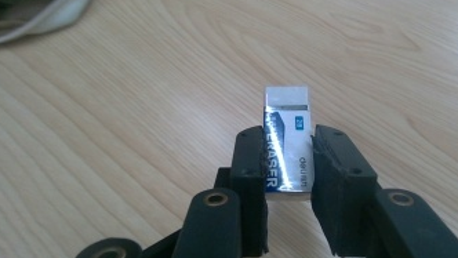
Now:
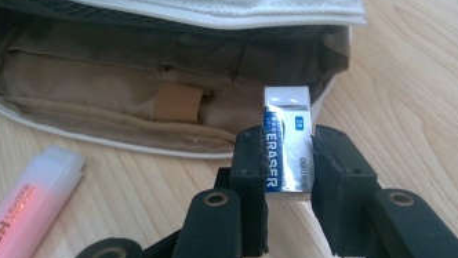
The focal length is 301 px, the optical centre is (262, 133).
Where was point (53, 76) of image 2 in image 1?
out of view
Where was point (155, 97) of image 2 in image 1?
out of view
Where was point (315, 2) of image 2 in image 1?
out of view
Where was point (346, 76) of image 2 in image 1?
out of view
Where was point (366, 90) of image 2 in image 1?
out of view
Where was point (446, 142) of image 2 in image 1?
[173, 0]
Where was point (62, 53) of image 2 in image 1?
out of view
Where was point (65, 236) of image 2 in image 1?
out of view
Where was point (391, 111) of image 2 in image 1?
out of view
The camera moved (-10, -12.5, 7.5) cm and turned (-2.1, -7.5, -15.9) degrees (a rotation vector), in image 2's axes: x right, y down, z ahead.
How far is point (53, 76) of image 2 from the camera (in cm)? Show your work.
Same point in image 1: out of view, so can't triangulate
Depth by eye ≈ 18.9 cm
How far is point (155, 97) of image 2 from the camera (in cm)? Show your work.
Same point in image 1: out of view, so can't triangulate
Depth by eye ≈ 17.2 cm
